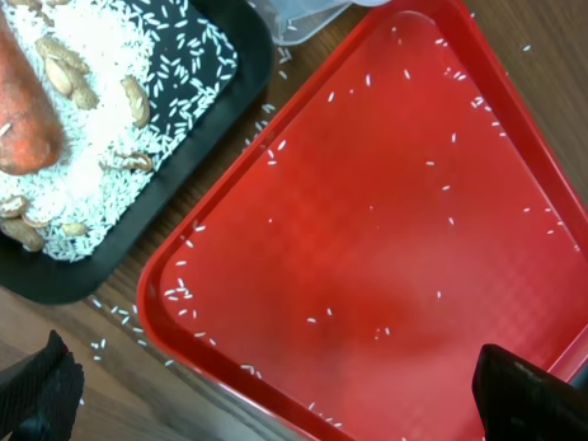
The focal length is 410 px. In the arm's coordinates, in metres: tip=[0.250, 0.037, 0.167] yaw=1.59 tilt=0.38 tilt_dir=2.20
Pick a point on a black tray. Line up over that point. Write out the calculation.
Black tray: pixel (61, 289)
Where the gripper would land: (189, 212)
Gap right in the picture ≈ -0.072 m
Gap up in the picture ≈ -0.035 m
Picture right, in the arm's axes = (cos(yaw), sin(yaw)) = (cos(1.59), sin(1.59)) = (-0.019, 1.000)
Picture up, in the arm's axes = (-sin(yaw), cos(yaw)) = (-1.000, -0.019)
Move = gap right × picture right + gap up × picture up = -0.072 × (-0.019, 1.000) + (-0.035) × (-1.000, -0.019) = (0.036, -0.071) m
New position = tip + move = (0.250, 0.037) + (0.036, -0.071) = (0.286, -0.034) m
Distance to move = √(0.036² + (-0.071)²) = 0.080 m
Already lined up (within 0.02 m)? 0.080 ≥ 0.02, so no
